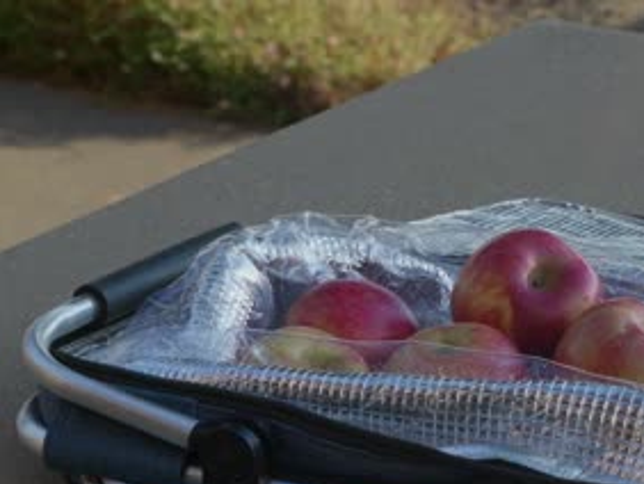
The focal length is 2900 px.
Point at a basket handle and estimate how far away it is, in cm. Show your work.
Position in the image: (145, 275)
Edge pixels: (99, 304), (238, 224)
Apparent span = sqrt((238 - 99)**2 + (304 - 224)**2) = 160 px
True span ~ 8.4 cm
Depth = focal length * true span / apparent span = 2900 * 8.4 / 160 = 152.2 cm
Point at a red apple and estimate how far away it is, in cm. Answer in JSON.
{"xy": [638, 350], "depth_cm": 134.6}
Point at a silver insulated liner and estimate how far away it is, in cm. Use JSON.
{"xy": [560, 412], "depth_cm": 130.8}
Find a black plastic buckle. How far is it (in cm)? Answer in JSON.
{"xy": [231, 462], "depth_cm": 134.6}
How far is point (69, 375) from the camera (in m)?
1.396
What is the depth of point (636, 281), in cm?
150.2
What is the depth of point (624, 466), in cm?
129.7
